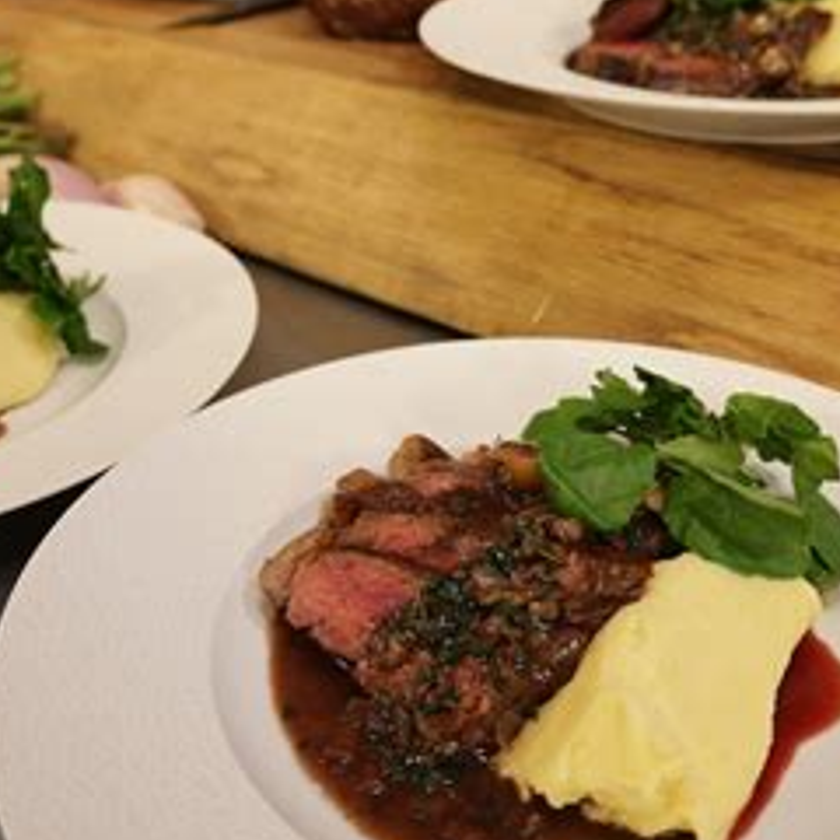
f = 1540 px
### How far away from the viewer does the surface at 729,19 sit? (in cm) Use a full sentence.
Relative to the camera, the surface at 729,19 sits at a depth of 58.0 centimeters.

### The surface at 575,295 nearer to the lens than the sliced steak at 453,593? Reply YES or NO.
NO.

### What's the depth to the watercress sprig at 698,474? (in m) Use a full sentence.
Seen from the camera, the watercress sprig at 698,474 lies at a depth of 0.384 meters.

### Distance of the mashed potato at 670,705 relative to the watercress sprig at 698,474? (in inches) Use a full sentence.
The Euclidean distance from the watercress sprig at 698,474 to the mashed potato at 670,705 measures 2.3 inches.

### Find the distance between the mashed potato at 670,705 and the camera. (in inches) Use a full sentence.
The mashed potato at 670,705 appears at a camera distance of 14.2 inches.

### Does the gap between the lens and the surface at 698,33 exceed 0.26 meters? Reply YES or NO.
YES.

